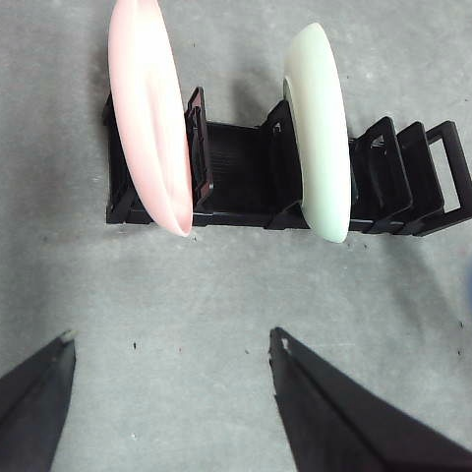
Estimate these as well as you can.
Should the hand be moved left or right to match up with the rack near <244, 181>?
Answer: Right.
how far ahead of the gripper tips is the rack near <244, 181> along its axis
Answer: 359 mm.
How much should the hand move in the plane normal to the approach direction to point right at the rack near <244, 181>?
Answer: Right: 74 mm and down: 40 mm.
